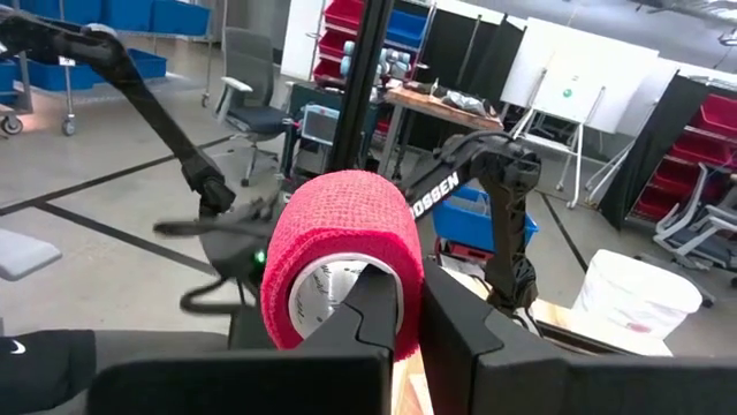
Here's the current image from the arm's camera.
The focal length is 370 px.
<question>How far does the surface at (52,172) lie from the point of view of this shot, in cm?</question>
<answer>Approximately 243 cm.</answer>
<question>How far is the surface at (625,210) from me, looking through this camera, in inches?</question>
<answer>Depth: 155 in.</answer>
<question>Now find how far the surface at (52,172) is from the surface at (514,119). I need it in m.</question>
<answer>My estimate is 4.55 m.</answer>
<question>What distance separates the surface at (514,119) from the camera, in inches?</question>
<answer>I'd say 182 in.</answer>
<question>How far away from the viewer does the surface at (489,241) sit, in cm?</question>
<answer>213 cm from the camera.</answer>
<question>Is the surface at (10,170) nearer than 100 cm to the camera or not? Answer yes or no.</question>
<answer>no</answer>
